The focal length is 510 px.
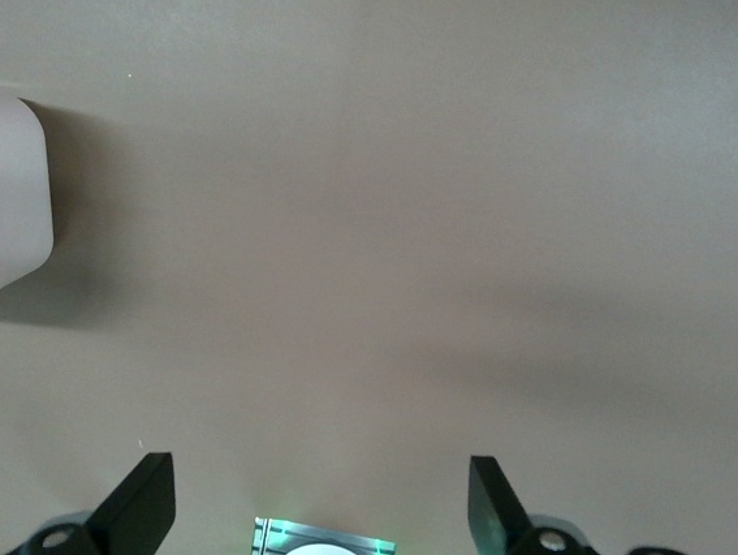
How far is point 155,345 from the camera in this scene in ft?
2.00

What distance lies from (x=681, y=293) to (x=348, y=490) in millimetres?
470

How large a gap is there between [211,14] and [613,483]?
0.72 m

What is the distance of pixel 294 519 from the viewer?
677mm

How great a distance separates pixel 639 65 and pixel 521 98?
118 millimetres

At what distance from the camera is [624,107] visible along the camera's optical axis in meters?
0.52

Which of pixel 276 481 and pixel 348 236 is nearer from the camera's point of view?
pixel 348 236

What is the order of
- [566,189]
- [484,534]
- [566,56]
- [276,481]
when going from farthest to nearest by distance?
[276,481], [566,189], [566,56], [484,534]

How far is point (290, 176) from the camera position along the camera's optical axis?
54.7 centimetres

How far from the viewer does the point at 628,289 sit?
56.8 cm

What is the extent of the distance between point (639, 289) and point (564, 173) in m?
0.16

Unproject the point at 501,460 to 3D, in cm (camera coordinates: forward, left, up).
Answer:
(63.7, -16.8, -23.3)

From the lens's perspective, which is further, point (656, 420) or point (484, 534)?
point (656, 420)

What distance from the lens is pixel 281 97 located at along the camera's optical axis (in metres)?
0.52

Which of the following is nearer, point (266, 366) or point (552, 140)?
point (552, 140)

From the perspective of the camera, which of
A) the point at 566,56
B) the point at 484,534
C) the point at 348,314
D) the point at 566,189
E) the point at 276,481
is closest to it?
the point at 484,534

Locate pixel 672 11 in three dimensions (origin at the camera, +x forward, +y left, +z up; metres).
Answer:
(0.489, -0.291, 0.256)

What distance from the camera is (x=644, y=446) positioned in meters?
0.62

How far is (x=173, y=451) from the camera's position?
0.65 meters

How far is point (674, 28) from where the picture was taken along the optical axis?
0.49 metres

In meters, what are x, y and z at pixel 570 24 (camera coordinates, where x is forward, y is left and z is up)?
(0.496, -0.197, 0.247)

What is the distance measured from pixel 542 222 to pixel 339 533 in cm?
48.9

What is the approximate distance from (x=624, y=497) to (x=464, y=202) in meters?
0.44
